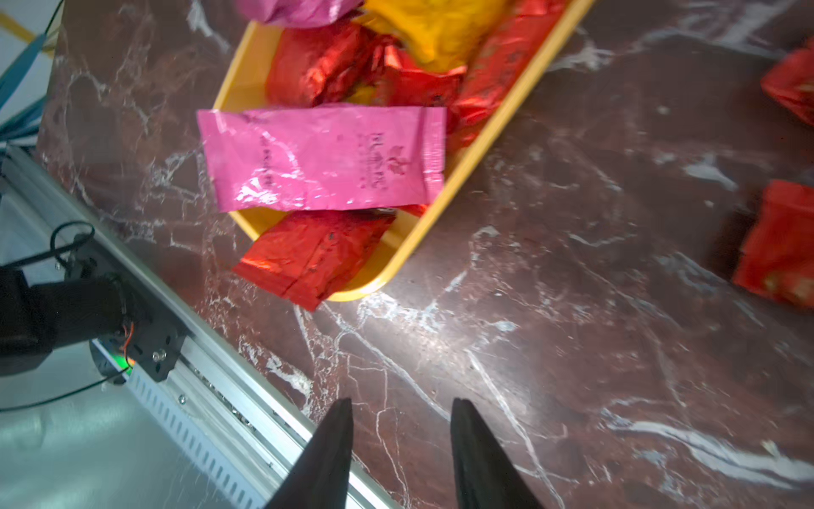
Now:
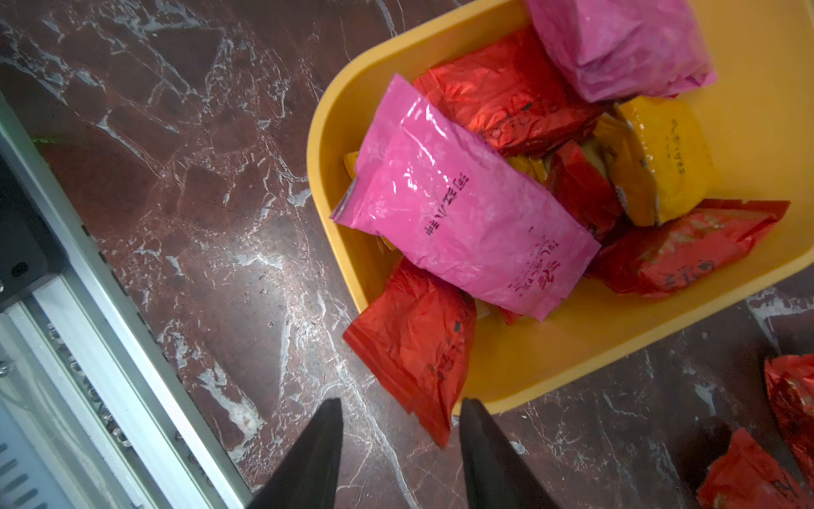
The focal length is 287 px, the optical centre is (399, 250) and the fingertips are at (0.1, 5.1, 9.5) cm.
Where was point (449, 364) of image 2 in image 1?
[323, 261]
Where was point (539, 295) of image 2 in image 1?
[407, 180]
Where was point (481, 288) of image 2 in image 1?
[341, 200]
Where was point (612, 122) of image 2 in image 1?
[374, 18]
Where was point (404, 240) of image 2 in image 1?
[261, 199]
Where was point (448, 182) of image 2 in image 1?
[259, 146]
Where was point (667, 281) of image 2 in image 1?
[487, 95]
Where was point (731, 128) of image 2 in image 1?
out of view
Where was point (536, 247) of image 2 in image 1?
[360, 146]
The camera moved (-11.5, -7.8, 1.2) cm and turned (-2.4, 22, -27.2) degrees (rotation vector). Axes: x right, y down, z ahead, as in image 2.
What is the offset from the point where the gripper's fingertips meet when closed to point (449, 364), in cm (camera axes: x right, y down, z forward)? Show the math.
Match in image 1: (323, 261)
Lens distortion: small
Corrected for the turn = (323, 261) rotated by (2.4, -22, 27.2) degrees = (196, 177)
Parallax in x = 196 - 449 = -253 px
Pixels from centre = 196 - 399 = -203 px
Depth = (focal length × move right - pixels from centre × move ahead) / parallax = (287 × (-11.5) - (-203) × 1.2) / (-253) = (-3300.5 - (-243.6)) / (-253) = -3056.9 / (-253) = 12.1 cm
Right of the camera ≈ 2.1 cm
Down from the camera ≈ 4.5 cm
Offset = (right, down, depth) - fingertips = (2.1, 4.5, 12.1) - (0.1, 5.1, 9.5) = (2.0, -0.6, 2.6) cm
Between the fingers? no
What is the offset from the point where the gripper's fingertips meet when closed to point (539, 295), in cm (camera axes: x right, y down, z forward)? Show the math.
Match in image 1: (407, 180)
Lens distortion: small
Corrected for the turn = (407, 180) rotated by (2.4, -22, 27.2) degrees = (333, 150)
Parallax in x = 333 - 539 = -206 px
Pixels from centre = 333 - 399 = -66 px
Depth = (focal length × move right - pixels from centre × move ahead) / parallax = (287 × (-11.5) - (-66) × 1.2) / (-206) = (-3300.5 - (-79.2)) / (-206) = -3221.3 / (-206) = 15.6 cm
Right of the camera = (x - centre x) × depth / focal length = (539 - 399) × 15.6 / 287 = 7.6 cm
Down from the camera = (y - centre y) × depth / focal length = (295 - 250) × 15.6 / 287 = 2.4 cm
Offset = (right, down, depth) - fingertips = (7.6, 2.4, 15.6) - (0.1, 5.1, 9.5) = (7.5, -2.7, 6.1) cm
Between the fingers? no
